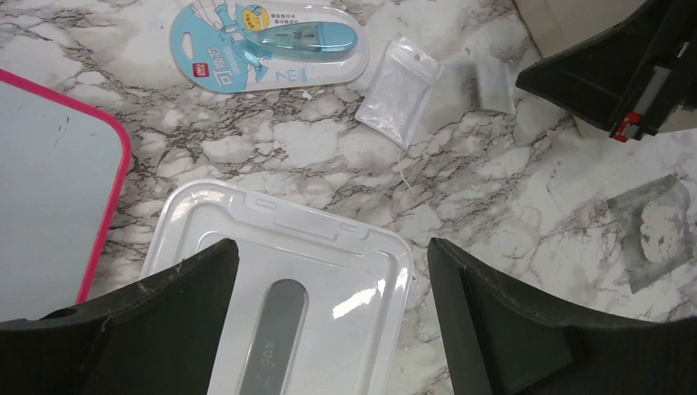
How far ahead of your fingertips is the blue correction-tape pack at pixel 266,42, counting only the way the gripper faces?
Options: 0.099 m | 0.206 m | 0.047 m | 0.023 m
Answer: 0.206 m
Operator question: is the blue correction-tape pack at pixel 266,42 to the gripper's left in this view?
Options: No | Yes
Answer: Yes
